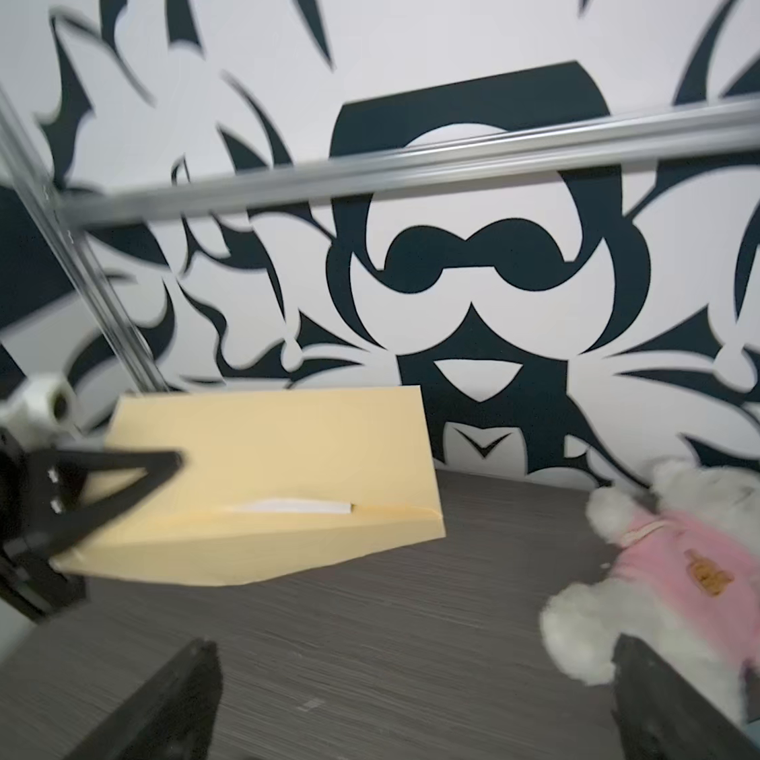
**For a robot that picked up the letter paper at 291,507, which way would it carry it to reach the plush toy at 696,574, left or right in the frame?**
right

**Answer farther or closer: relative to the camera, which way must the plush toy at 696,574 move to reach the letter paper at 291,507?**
closer

